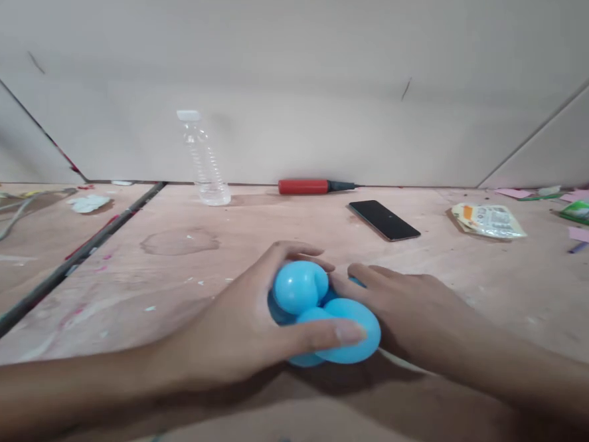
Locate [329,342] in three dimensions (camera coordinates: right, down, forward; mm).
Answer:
(20, 90, 117)

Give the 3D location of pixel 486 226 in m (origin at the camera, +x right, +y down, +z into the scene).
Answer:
(0.423, 0.015, 0.452)

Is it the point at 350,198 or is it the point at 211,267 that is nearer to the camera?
the point at 211,267

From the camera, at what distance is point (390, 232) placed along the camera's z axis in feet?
1.357

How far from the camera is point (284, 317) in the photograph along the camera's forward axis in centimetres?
16.0

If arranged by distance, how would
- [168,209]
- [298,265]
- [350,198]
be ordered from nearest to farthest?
1. [298,265]
2. [168,209]
3. [350,198]

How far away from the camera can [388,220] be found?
44.6 centimetres

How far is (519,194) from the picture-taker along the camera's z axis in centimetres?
62.9

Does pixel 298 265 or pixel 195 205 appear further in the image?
pixel 195 205

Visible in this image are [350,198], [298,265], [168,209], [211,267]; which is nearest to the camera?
[298,265]

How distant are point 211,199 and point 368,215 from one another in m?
0.344

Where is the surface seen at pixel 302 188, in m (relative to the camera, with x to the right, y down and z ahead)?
(0.021, -0.105, 0.532)

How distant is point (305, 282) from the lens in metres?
0.169

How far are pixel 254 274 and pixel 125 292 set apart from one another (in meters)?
0.226

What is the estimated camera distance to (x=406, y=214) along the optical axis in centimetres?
48.3

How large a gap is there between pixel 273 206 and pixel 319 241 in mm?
168

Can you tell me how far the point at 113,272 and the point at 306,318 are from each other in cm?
30.5

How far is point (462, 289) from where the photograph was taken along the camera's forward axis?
29.9 cm

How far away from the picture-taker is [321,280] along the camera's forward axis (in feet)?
0.591

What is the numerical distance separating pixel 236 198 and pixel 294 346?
0.463m

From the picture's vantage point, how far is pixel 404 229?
1.377 feet

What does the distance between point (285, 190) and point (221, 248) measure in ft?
0.829
